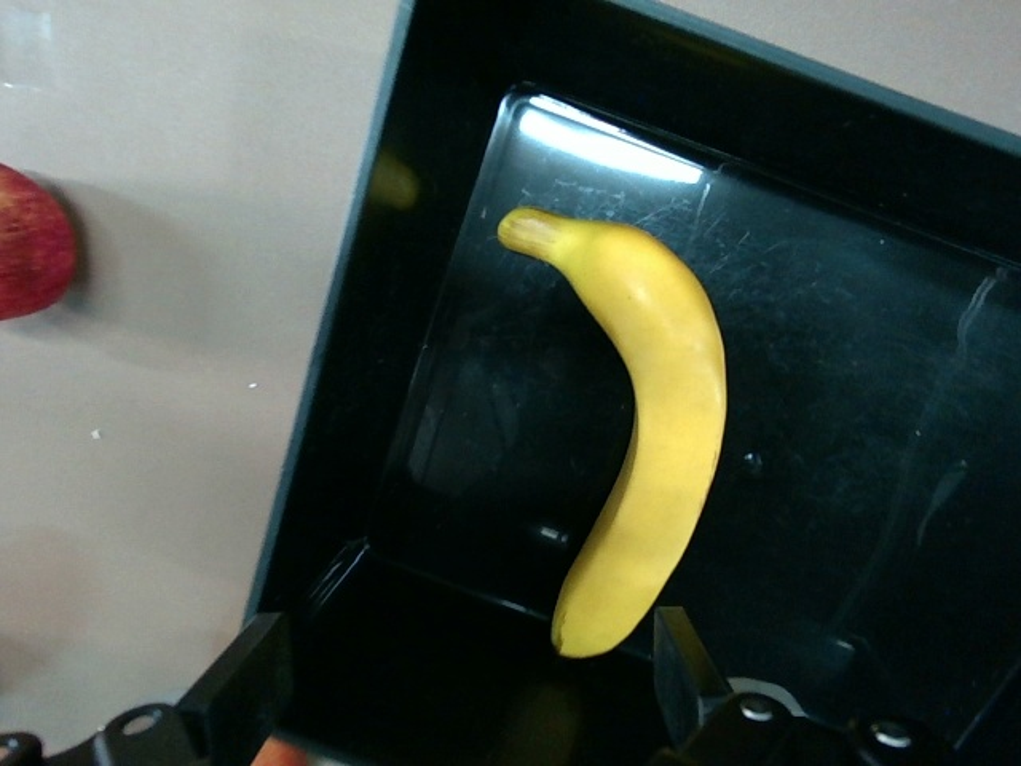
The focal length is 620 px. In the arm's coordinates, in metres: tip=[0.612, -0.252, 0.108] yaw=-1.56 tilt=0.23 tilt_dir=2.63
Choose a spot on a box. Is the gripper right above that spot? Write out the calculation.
Box: pixel (895, 398)
Where the gripper would land: (522, 455)
Error right in the picture ≈ 0.153 m
Error up in the picture ≈ 0.029 m
Picture right, in the arm's axes = (cos(yaw), sin(yaw)) = (cos(-1.56), sin(-1.56)) = (0.011, -1.000)
Picture up, in the arm's axes = (-sin(yaw), cos(yaw)) = (1.000, 0.011)
Move = error right × picture right + error up × picture up = 0.153 × (0.011, -1.000) + 0.029 × (1.000, 0.011) = (0.031, -0.153) m
New position = tip + move = (0.612, -0.252) + (0.031, -0.153) = (0.643, -0.405) m
Length of the move = √(0.031² + (-0.153)²) = 0.156 m
Lined up (within 0.02 m)? 0.156 ≥ 0.02, so no
